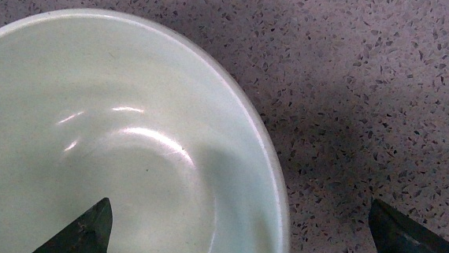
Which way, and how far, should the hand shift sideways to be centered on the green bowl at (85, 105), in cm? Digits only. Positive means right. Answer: -6.1
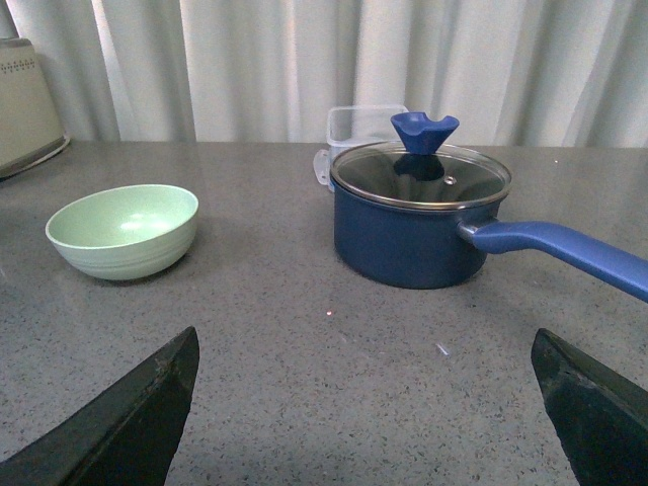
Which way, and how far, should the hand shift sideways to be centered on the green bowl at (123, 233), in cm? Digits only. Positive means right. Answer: -22.9
